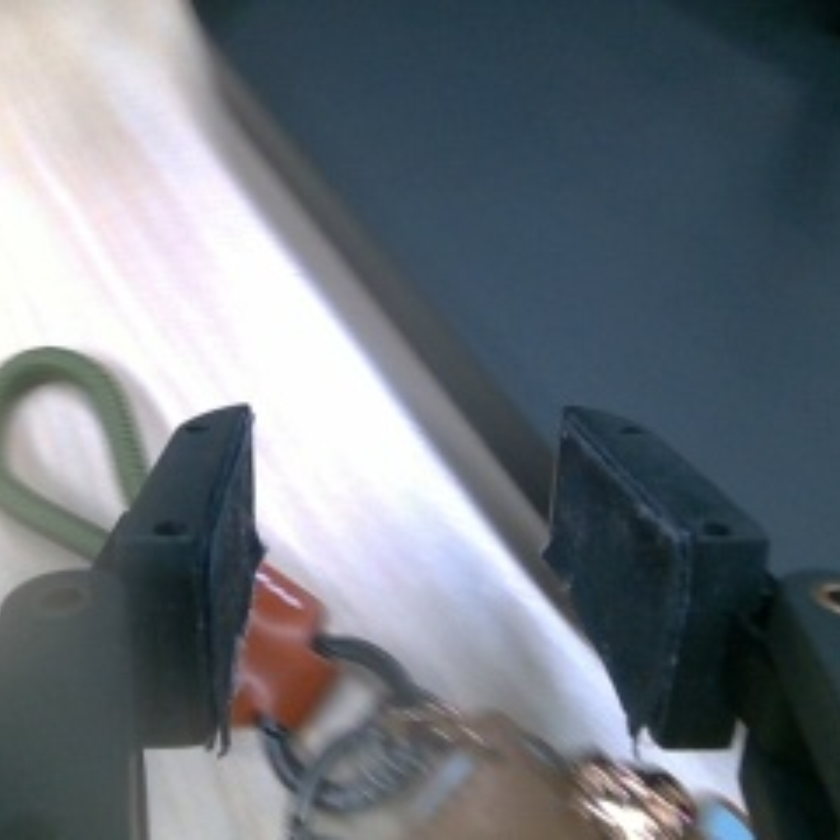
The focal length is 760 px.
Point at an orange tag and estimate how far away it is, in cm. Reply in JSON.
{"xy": [285, 673], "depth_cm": 13.5}
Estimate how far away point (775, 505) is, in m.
0.138
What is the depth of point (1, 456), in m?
0.165
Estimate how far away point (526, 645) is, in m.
0.133
